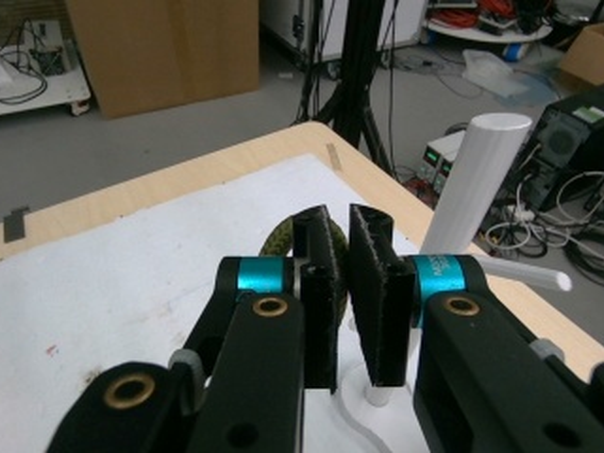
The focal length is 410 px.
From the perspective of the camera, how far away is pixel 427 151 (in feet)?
4.918

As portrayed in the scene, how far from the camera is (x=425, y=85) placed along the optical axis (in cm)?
216.0

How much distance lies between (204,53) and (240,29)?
0.189 m

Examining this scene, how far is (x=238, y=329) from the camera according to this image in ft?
0.204

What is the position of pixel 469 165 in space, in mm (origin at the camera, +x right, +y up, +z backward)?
(65, 24, -160)

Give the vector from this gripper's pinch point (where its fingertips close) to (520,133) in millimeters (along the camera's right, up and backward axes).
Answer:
(70, 39, -33)

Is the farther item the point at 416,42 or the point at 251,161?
the point at 416,42

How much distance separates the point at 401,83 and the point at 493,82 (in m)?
0.525

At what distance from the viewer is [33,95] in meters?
1.675

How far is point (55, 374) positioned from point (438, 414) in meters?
0.358

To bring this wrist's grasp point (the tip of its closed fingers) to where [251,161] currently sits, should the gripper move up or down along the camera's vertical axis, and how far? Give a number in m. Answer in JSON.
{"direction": "up", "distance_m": 0.098}

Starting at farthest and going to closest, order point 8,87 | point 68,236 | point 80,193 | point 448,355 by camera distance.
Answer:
1. point 8,87
2. point 80,193
3. point 68,236
4. point 448,355

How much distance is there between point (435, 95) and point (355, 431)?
206.7 cm

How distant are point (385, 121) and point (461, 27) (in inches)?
40.74

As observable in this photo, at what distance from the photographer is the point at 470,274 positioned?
0.081 meters

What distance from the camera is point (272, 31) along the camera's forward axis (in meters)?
2.252

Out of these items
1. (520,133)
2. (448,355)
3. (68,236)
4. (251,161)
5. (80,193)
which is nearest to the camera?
(448,355)

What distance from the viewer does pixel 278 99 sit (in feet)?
6.486

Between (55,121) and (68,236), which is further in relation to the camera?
(55,121)

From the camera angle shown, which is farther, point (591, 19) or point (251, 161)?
point (591, 19)

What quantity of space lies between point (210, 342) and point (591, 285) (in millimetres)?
1517

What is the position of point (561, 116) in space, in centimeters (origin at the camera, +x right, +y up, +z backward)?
(83.5, 35.6, -132.4)

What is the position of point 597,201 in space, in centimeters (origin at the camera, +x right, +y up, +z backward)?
(105.4, 9.1, -146.9)

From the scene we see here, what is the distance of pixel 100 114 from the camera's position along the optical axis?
179.3 cm

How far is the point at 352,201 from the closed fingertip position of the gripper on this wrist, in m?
0.400

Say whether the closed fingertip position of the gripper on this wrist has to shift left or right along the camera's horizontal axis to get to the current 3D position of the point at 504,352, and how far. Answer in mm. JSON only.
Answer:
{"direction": "right", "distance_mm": 21}

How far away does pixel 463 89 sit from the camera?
2.162m
